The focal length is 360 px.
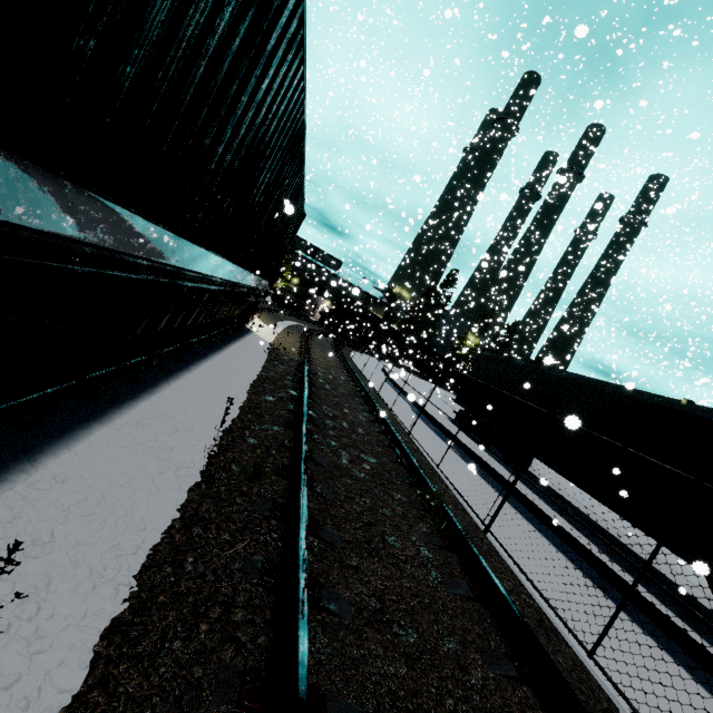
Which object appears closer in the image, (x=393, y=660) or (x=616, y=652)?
(x=393, y=660)

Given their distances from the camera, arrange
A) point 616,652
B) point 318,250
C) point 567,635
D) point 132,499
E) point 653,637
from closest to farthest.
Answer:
point 132,499
point 567,635
point 616,652
point 653,637
point 318,250

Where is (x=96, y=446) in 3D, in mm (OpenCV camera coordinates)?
(-1921, 662, 2633)

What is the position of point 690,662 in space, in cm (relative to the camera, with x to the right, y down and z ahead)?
(548, 502, 586)

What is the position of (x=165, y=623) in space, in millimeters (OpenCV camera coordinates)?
(-966, 1349, 1802)

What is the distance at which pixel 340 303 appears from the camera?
40.0m

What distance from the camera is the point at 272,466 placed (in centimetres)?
378

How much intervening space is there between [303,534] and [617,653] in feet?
17.6

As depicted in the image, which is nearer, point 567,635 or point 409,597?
point 409,597

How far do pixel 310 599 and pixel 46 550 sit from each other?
4.87 feet

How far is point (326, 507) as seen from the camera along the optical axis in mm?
3598

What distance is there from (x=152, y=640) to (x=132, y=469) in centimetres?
129

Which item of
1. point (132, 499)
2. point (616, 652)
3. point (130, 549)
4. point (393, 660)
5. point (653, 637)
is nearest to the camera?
point (130, 549)

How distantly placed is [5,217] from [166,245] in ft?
5.06

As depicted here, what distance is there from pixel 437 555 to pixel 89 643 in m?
3.16

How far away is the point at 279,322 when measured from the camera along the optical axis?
2109 cm

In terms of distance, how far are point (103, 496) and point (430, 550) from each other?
313 cm

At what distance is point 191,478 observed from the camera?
3045mm

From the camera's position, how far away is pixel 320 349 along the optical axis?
1727cm

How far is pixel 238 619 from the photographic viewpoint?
1958mm

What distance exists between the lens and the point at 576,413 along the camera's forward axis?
10211 millimetres

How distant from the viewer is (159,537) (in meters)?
2.31

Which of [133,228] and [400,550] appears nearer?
[133,228]
